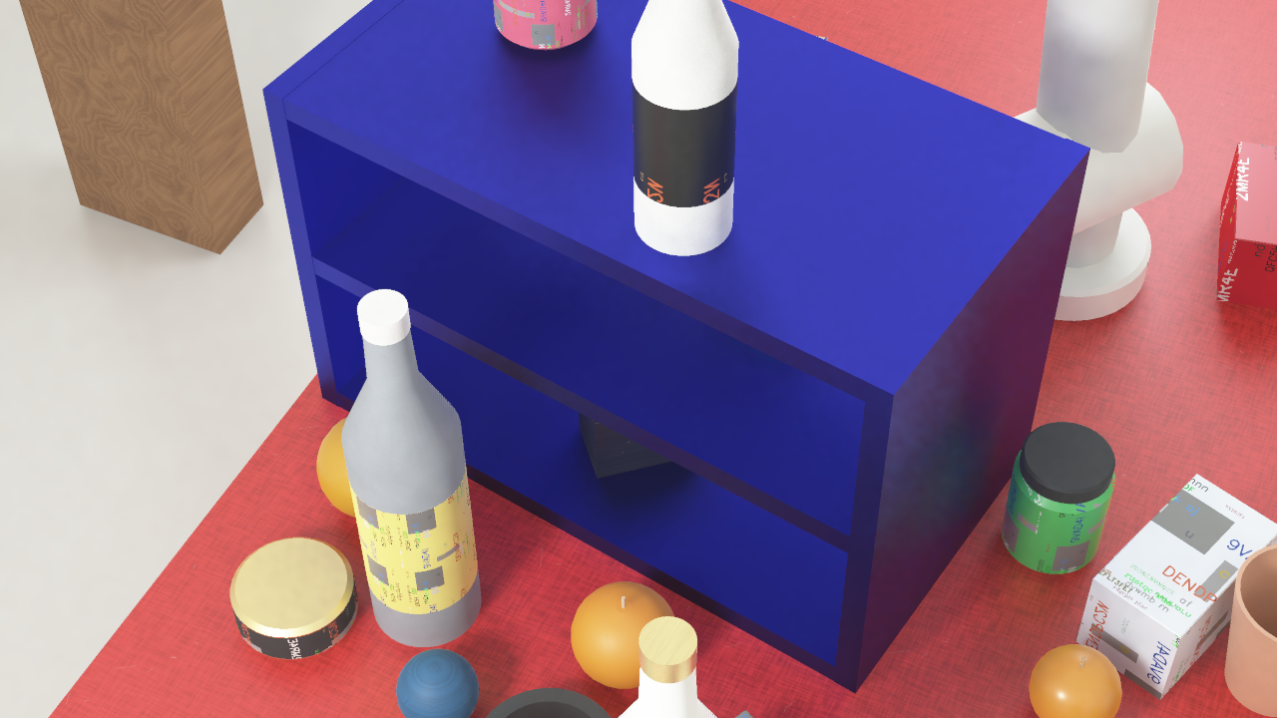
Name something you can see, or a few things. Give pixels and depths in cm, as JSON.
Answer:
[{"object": "box", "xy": [1173, 585], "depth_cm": 132.0}, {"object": "jar", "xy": [1059, 498], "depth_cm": 135.5}]

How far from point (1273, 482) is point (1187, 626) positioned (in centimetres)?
22.3

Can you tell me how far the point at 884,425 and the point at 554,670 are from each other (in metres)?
0.345

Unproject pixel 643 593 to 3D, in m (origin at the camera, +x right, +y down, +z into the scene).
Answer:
(0.004, 0.157, 1.335)

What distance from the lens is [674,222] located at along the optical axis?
118.3 centimetres

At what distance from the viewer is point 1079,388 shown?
5.040ft

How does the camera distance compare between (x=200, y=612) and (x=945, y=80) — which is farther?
(x=945, y=80)

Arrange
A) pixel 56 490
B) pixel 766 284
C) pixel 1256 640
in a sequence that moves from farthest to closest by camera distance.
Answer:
pixel 56 490 → pixel 1256 640 → pixel 766 284

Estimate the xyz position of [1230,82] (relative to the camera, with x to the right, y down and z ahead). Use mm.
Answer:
(525, -246, 1776)

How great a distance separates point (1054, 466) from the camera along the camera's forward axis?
136.2 cm

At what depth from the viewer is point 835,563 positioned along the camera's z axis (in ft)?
4.613

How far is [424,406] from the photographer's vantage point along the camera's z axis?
4.052ft

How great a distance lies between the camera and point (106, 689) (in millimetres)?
1363

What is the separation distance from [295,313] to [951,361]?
1.444m

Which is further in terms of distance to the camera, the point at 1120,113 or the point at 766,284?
the point at 1120,113

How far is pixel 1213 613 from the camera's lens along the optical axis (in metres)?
1.329

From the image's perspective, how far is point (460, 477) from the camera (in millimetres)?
1284

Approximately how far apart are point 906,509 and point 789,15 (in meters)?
0.717
